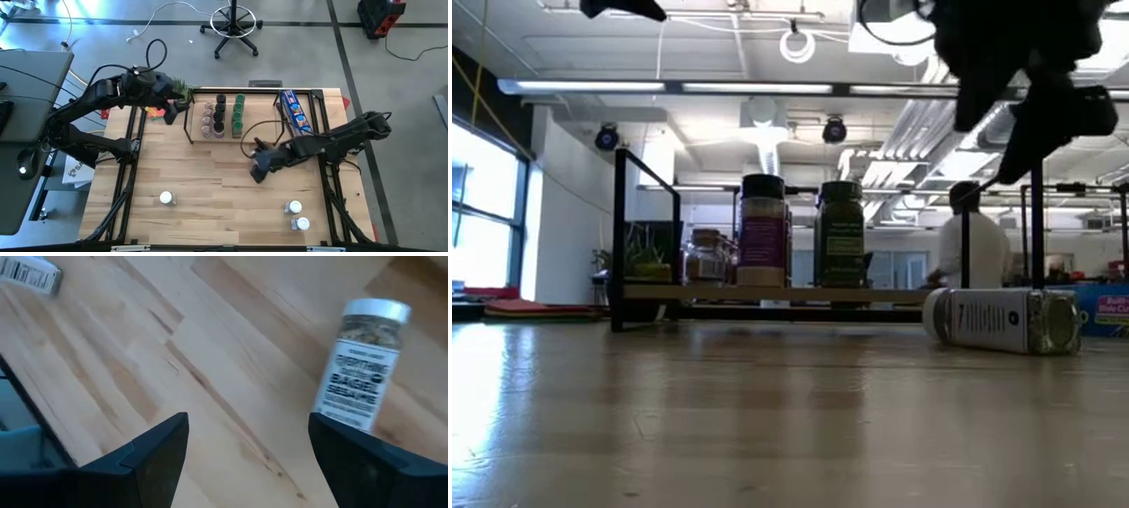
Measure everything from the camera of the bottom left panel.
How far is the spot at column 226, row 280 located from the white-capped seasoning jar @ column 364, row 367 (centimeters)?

16

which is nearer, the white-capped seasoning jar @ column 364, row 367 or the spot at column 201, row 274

white-capped seasoning jar @ column 364, row 367

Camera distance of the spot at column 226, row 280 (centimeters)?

24

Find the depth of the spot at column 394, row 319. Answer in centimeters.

16

